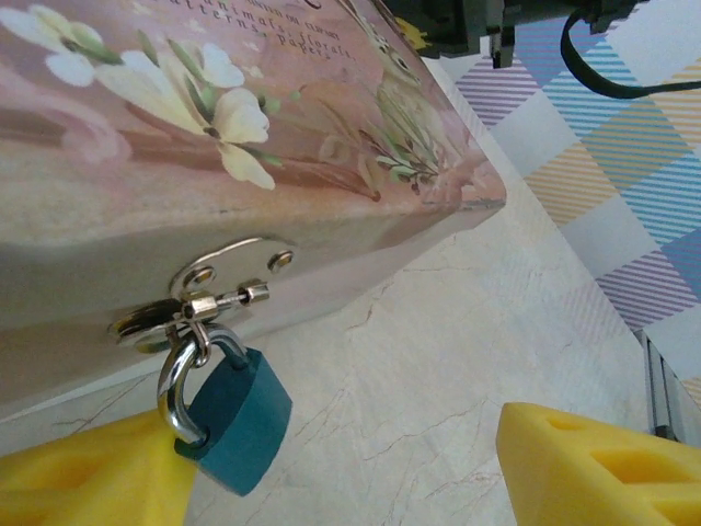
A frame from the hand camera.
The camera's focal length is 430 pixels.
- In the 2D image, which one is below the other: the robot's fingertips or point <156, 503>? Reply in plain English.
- Point <156, 503> appears below the robot's fingertips in the 2D image.
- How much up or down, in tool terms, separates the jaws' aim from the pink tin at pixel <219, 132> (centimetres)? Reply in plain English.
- Go 6.2 cm up.
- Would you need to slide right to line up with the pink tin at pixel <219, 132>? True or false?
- False
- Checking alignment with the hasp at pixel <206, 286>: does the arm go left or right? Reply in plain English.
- Left, I think.
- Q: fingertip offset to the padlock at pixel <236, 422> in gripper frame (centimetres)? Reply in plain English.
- Go 2.0 cm left, 1.3 cm up and 1.1 cm back.
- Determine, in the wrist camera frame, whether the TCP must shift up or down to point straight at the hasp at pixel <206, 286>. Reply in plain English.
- Needs to go up.
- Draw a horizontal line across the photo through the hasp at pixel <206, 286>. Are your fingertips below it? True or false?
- True.
